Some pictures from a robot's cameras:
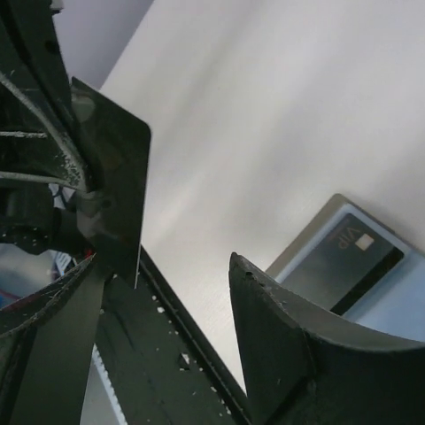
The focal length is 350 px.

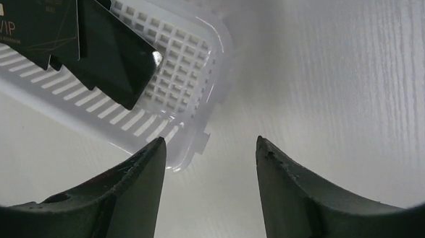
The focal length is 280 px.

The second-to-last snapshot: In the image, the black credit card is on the right.
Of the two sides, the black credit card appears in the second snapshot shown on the left.
